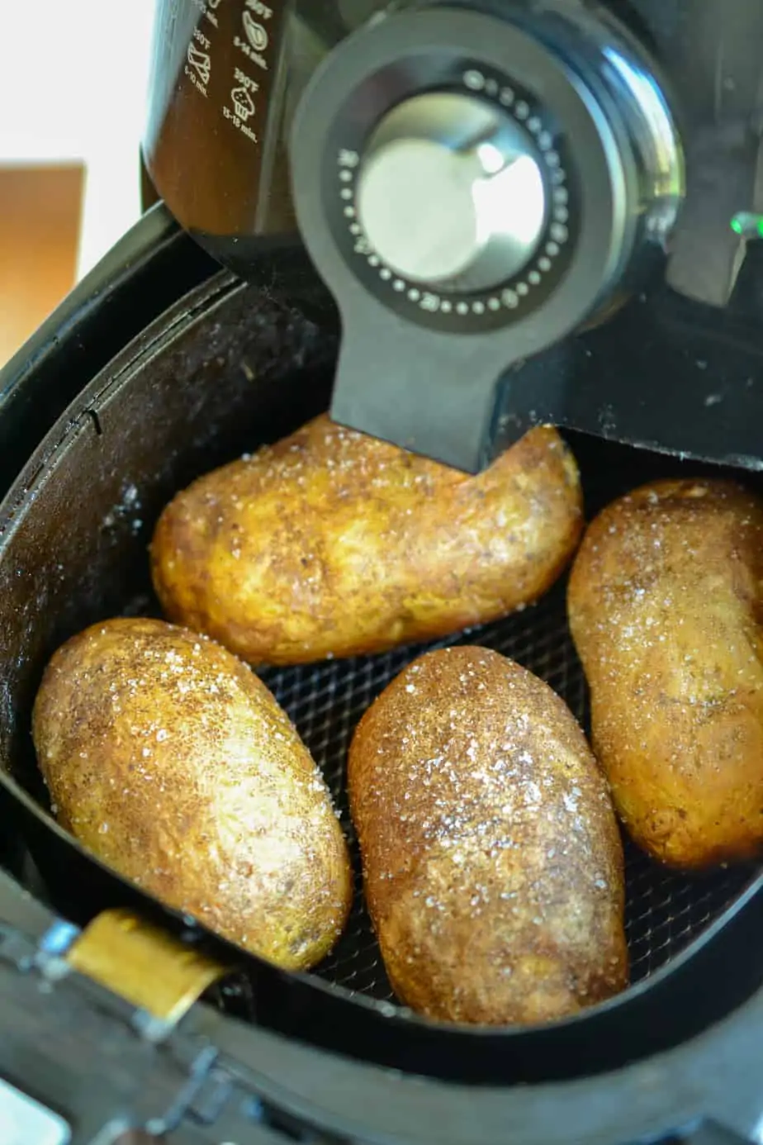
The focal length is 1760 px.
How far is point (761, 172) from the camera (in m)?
0.358
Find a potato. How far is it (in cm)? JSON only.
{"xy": [361, 544], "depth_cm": 51.3}
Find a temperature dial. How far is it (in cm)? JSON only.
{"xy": [452, 192], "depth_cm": 34.4}
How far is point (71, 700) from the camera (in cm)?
47.1
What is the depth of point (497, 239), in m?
0.349
